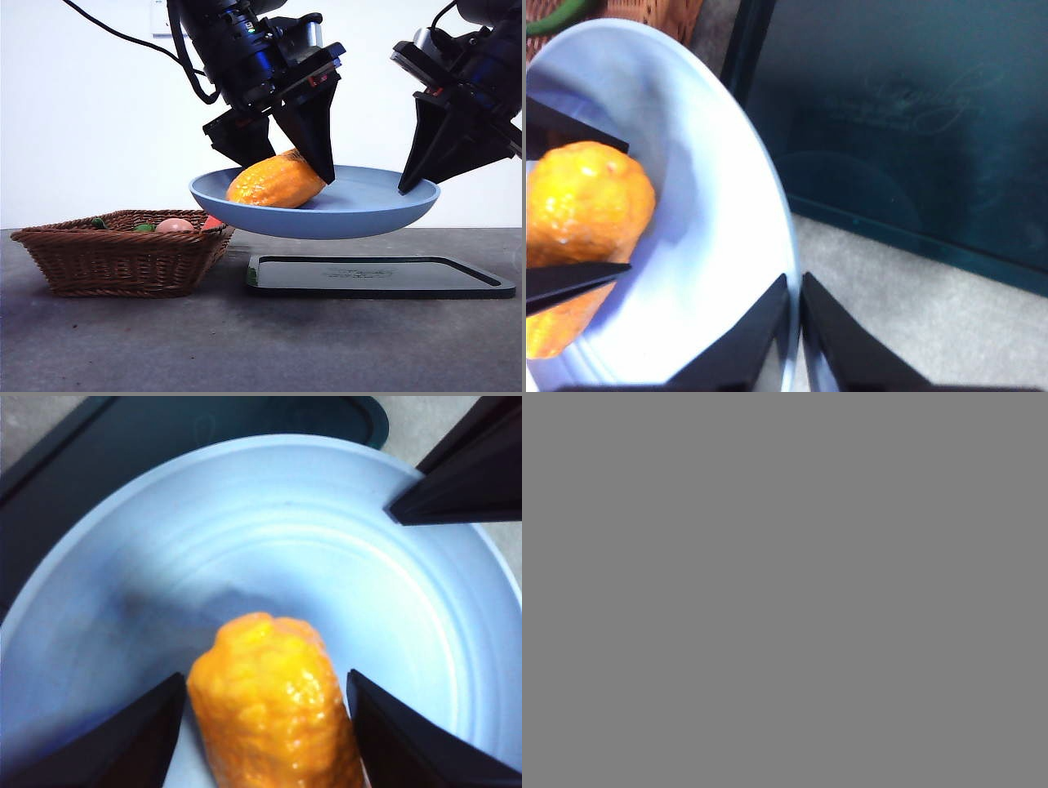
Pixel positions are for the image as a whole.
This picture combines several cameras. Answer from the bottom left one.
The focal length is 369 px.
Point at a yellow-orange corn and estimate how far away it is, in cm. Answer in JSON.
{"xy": [273, 710], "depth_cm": 10.0}
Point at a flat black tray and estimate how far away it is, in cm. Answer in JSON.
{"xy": [163, 437], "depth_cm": 24.1}
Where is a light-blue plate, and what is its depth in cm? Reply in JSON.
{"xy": [326, 543], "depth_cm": 14.9}
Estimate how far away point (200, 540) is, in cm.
13.3
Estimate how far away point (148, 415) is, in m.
0.241
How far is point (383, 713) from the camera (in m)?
0.091
